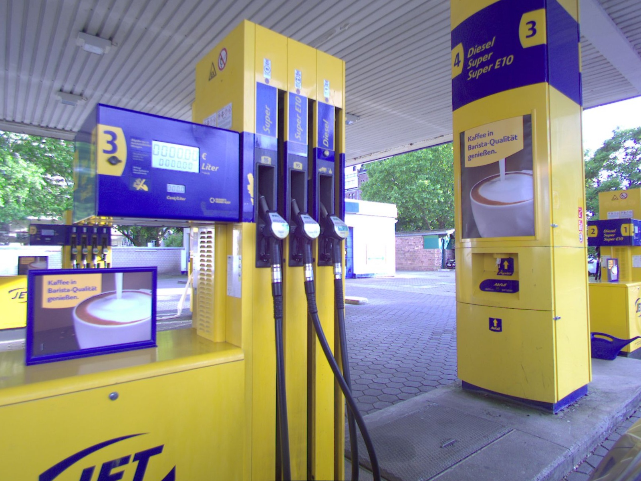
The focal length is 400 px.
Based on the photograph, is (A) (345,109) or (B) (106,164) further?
(A) (345,109)

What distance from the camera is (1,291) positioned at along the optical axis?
21.2ft

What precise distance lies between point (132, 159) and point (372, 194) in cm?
3976

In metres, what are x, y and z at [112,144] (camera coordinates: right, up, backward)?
(-0.69, 0.31, -1.31)

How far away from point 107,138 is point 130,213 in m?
0.26

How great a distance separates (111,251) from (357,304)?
621cm

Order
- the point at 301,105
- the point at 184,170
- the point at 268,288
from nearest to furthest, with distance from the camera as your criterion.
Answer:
the point at 184,170
the point at 301,105
the point at 268,288

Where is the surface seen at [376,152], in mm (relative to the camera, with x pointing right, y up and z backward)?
(1920, 2888, -13520)

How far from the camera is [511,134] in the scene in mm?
3427

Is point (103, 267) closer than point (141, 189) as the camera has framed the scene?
No

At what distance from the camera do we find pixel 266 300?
11901mm

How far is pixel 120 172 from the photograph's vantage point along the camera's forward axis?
135cm

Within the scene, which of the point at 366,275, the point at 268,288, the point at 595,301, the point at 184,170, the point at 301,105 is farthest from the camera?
the point at 366,275

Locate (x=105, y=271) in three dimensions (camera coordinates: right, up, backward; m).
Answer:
(-4.22, -0.59, -7.77)

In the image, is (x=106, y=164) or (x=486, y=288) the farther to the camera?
(x=486, y=288)

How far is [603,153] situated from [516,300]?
15.2m

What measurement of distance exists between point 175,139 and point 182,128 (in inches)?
2.6

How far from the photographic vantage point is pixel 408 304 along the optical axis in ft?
36.8

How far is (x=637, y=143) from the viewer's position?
77.4ft

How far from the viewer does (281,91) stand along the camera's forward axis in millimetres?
1456

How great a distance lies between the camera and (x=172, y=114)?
4.71 ft

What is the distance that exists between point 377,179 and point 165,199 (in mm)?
40572

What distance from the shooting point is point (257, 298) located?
12.5 meters
